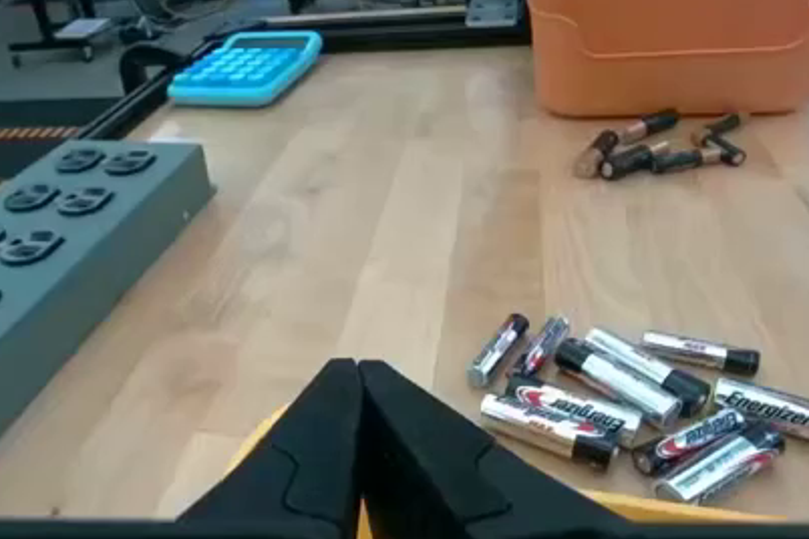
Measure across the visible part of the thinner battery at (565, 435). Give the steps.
True size ≈ 4.8 cm
Edge pixels: (482, 408), (614, 452)
Size in pixels = √((614 - 482)² + (452 - 408)²) = 139 px
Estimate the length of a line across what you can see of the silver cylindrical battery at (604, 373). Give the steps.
True size ≈ 5.0 cm
Edge pixels: (560, 347), (675, 417)
Size in pixels = √((675 - 560)² + (417 - 347)²) = 135 px
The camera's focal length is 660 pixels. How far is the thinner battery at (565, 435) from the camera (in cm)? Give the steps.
Distance from the camera = focal length × true size / size in pixels = 660 × 4.8 / 139 = 22.8 cm
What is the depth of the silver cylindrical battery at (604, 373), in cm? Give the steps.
Distance from the camera = focal length × true size / size in pixels = 660 × 5.0 / 135 = 24.4 cm
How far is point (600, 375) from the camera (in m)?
0.258
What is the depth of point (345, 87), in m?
0.607
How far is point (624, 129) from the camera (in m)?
0.444
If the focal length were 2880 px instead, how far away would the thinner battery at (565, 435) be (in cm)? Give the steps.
Distance from the camera = focal length × true size / size in pixels = 2880 × 4.8 / 139 = 99.5 cm
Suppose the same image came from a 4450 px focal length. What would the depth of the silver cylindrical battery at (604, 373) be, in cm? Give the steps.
Distance from the camera = focal length × true size / size in pixels = 4450 × 5.0 / 135 = 164.8 cm
